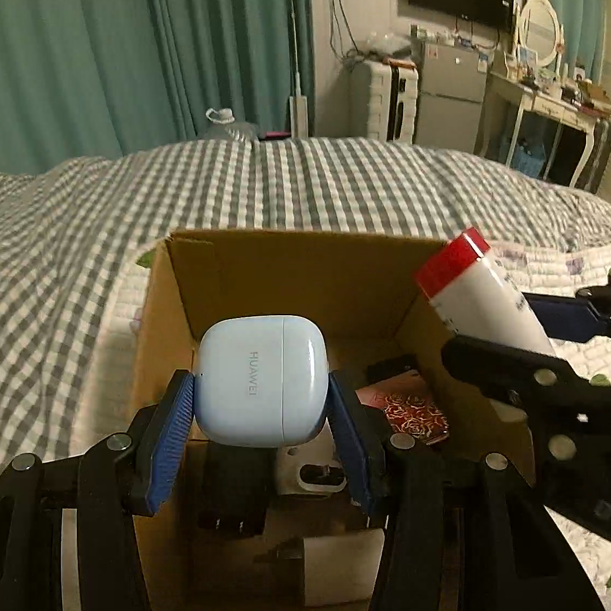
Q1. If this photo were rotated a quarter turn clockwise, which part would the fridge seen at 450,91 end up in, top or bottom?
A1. Bottom

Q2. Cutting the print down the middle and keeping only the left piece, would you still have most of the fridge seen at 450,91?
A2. No

